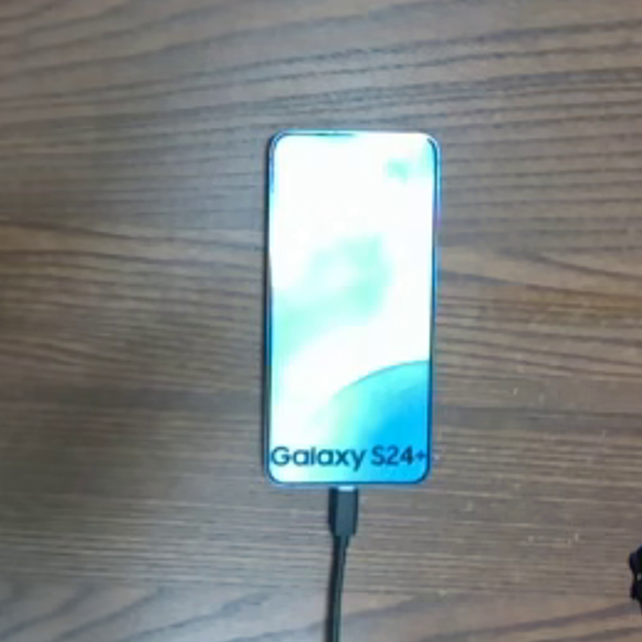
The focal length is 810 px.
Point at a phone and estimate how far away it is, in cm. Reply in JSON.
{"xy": [354, 179], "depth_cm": 35.5}
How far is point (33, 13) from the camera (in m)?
0.35
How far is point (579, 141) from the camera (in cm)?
36.9
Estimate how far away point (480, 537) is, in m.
0.37
